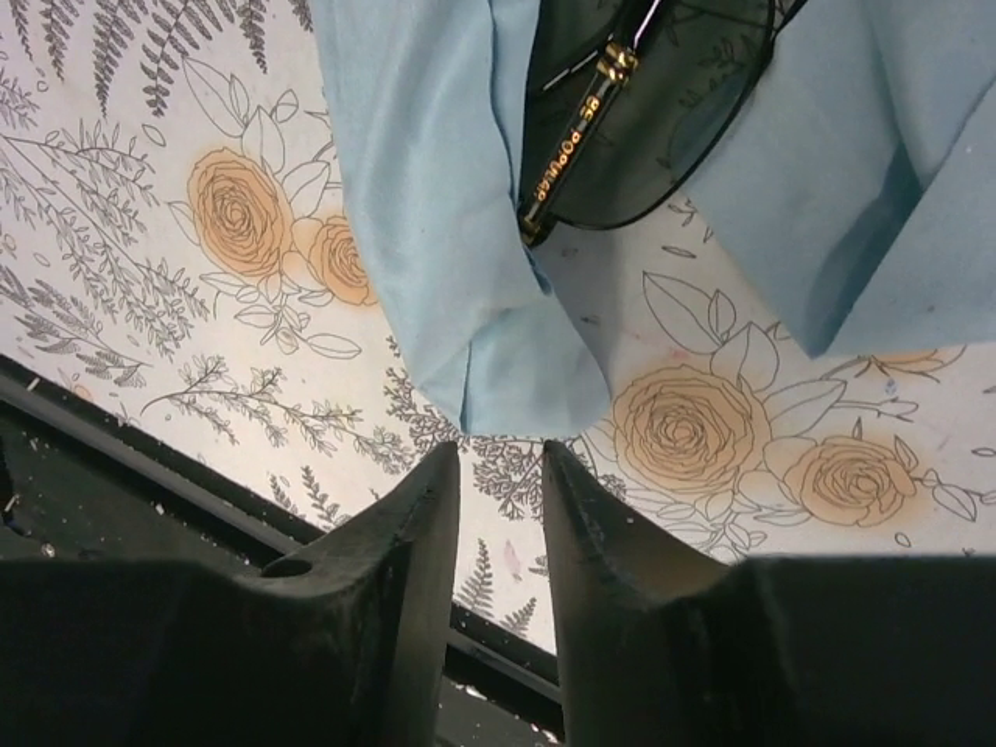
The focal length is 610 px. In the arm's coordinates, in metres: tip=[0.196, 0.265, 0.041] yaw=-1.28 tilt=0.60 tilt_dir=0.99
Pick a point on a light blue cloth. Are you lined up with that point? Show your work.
Light blue cloth: at (424, 73)
Where the gripper would land if lowered straight down: (523, 427)
Error right in the image ≈ -0.017 m
Error up in the image ≈ 0.085 m
Image right, in the arm's axes = (cos(yaw), sin(yaw)) = (cos(-1.28), sin(-1.28)) = (0.287, -0.958)
Image up, in the arm's axes = (-sin(yaw), cos(yaw)) = (0.958, 0.287)
Move = error right · image right + error up · image up = -0.017 · (0.287, -0.958) + 0.085 · (0.958, 0.287) = (0.077, 0.041) m
Target = tip + move = (0.196, 0.265) + (0.077, 0.041) = (0.273, 0.306) m
Length of the move = √(0.077² + 0.041²) = 0.087 m
Lined up (within 0.02 m)? 0.087 ≥ 0.02, so no
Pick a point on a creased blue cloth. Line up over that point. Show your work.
Creased blue cloth: at (845, 190)
Where the gripper would land if lowered straight down: (523, 427)
Error right in the image ≈ 0.067 m
Error up in the image ≈ 0.062 m
Image right, in the arm's axes = (cos(yaw), sin(yaw)) = (cos(-1.28), sin(-1.28)) = (0.287, -0.958)
Image up, in the arm's axes = (-sin(yaw), cos(yaw)) = (0.958, 0.287)
Move = error right · image right + error up · image up = 0.067 · (0.287, -0.958) + 0.062 · (0.958, 0.287) = (0.079, -0.046) m
Target = tip + move = (0.196, 0.265) + (0.079, -0.046) = (0.275, 0.219) m
Length of the move = √(0.079² + (-0.046)²) = 0.091 m
Lined up already (within 0.02 m)? 0.091 ≥ 0.02, so no
